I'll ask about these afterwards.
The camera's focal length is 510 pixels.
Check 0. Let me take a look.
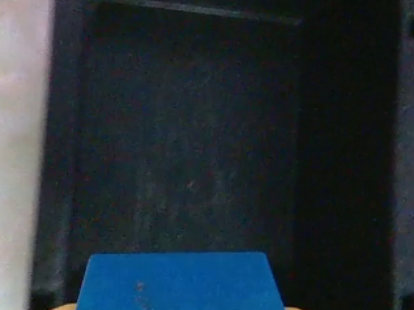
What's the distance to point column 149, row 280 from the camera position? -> 8 centimetres
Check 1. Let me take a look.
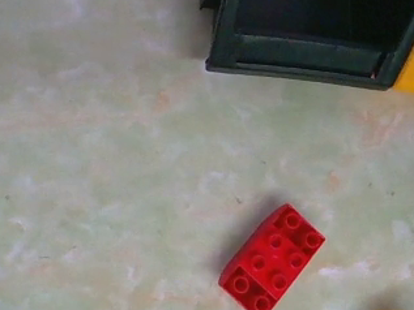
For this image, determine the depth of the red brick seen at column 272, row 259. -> 30 centimetres
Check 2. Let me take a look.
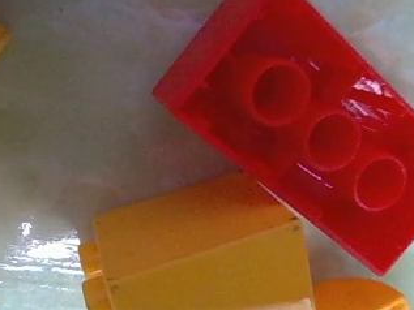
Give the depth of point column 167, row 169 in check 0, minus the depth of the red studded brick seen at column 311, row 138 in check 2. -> 11 centimetres
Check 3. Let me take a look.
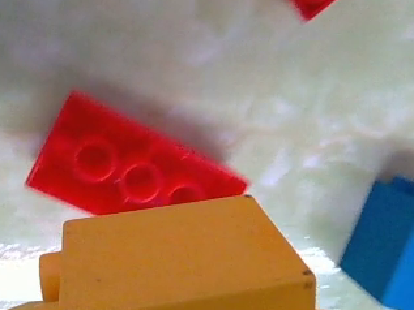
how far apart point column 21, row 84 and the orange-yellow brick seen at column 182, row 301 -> 12 centimetres
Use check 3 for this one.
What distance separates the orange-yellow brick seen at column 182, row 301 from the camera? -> 7 centimetres
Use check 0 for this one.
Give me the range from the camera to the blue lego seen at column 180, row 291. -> 8 centimetres
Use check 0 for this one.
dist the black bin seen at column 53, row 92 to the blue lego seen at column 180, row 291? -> 8 centimetres
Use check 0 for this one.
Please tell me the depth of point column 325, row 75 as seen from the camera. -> 22 centimetres
